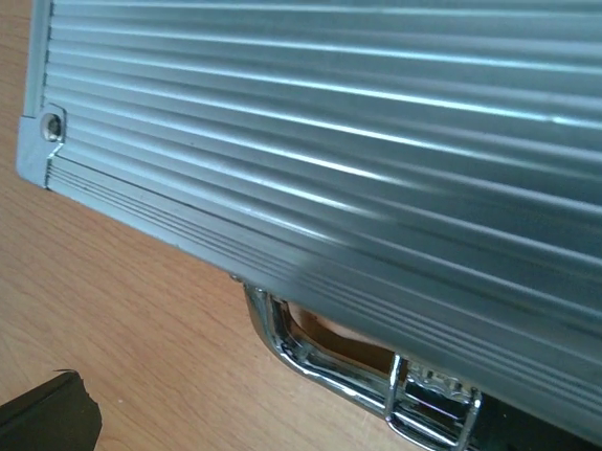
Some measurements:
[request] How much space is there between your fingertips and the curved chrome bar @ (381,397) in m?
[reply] 0.04 m
